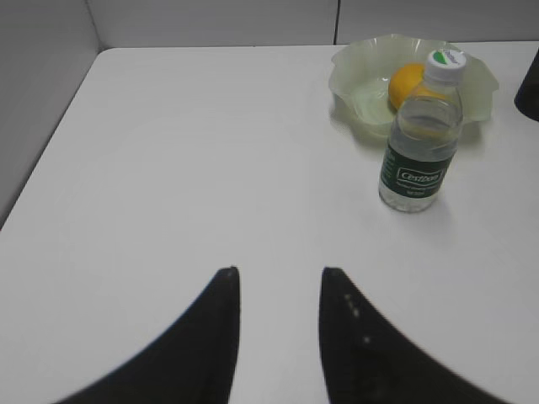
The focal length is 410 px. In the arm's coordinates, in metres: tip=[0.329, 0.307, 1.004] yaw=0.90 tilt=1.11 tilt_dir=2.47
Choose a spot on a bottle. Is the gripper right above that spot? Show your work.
Bottle: at (421, 143)
Going straight down, the gripper lands: below the image
Gap right in the image: about 0.137 m
Gap up in the image: about 0.235 m
Image right, in the arm's axes = (cos(yaw), sin(yaw)) = (cos(0.90), sin(0.90)) = (0.622, 0.783)
Image up, in the arm's axes = (-sin(yaw), cos(yaw)) = (-0.783, 0.622)
Move = gap right * image right + gap up * image up = 0.137 * (0.622, 0.783) + 0.235 * (-0.783, 0.622) = (-0.099, 0.253) m
Goal = tip + move = (0.329, 0.307) + (-0.099, 0.253) = (0.230, 0.560) m
Length of the move = sqrt((-0.099)^2 + 0.253^2) = 0.272 m
Lined up (within 0.02 m)? 0.272 >= 0.02, so no
